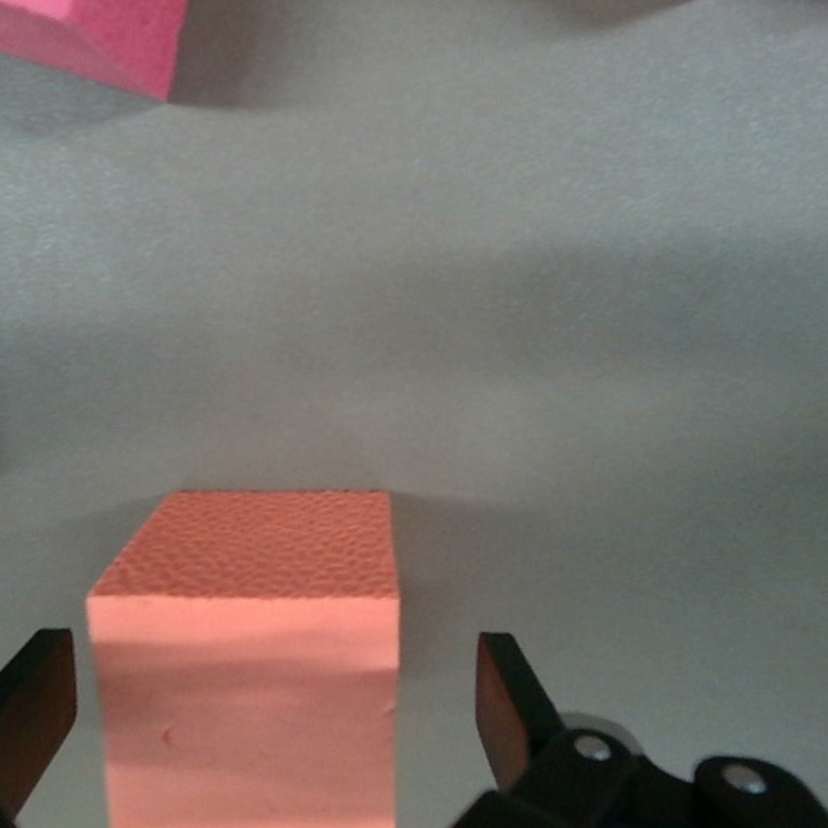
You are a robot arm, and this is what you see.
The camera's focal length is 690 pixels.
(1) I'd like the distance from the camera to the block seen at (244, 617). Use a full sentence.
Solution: The depth of the block seen at (244, 617) is 129 mm.
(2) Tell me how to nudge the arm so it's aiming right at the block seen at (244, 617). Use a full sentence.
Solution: In its own frame, the gripper should go toward the block seen at (244, 617) by 3 mm to the left and 26 mm up.
